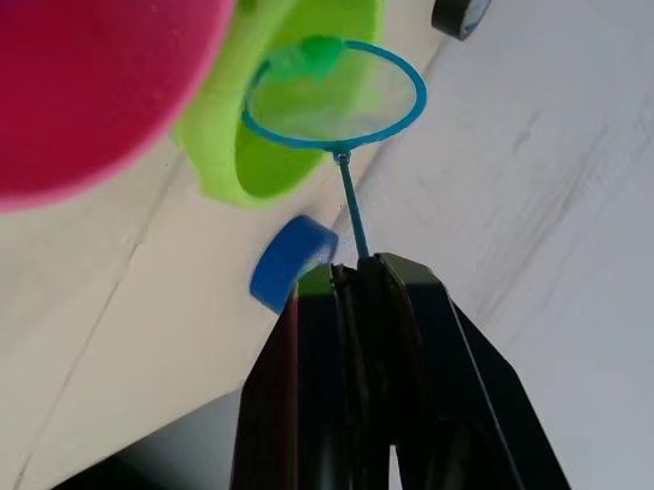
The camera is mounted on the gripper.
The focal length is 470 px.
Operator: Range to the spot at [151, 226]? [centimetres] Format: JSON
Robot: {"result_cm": 30.1}
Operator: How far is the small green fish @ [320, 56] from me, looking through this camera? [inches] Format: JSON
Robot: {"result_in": 8.0}
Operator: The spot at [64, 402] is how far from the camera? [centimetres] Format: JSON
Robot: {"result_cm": 33.5}
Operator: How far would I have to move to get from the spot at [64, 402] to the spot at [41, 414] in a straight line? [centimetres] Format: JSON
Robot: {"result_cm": 1.8}
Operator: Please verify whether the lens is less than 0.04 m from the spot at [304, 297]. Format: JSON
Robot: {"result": false}
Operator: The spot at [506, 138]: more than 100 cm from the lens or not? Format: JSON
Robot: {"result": false}
